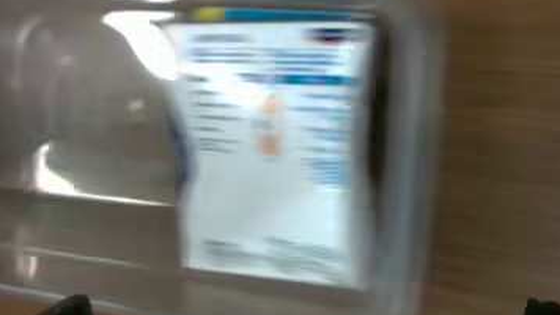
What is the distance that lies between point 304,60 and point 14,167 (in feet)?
0.759

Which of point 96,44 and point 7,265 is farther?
point 7,265

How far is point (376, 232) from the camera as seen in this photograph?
279 mm

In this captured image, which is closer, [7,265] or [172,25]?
[172,25]

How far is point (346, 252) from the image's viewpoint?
0.206m

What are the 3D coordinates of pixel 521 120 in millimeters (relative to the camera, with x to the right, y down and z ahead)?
(121, -18, 245)

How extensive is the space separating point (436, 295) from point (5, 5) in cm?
30.0

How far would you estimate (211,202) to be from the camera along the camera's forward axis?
0.216 m

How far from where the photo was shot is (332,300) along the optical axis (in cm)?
29.5

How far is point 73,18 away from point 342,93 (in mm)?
191

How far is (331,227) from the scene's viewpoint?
0.665 ft

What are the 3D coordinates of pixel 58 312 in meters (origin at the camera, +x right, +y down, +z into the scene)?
(-0.035, 0.025, 0.086)

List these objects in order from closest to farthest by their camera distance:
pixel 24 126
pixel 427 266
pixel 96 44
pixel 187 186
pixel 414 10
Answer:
pixel 187 186
pixel 414 10
pixel 427 266
pixel 96 44
pixel 24 126

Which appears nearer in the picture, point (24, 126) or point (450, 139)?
point (450, 139)

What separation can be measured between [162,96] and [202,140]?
9.6 cm

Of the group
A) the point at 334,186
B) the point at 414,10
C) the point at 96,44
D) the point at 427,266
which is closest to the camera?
the point at 334,186

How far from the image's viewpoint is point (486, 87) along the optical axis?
0.808 feet

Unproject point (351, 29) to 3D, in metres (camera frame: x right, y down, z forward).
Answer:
(0.026, -0.046, 0.181)

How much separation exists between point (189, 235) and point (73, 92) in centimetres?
13.9

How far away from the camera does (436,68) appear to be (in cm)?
25.1

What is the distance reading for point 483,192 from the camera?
0.846 feet

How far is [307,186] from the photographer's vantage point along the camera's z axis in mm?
200

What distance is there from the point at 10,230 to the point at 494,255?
0.299 meters
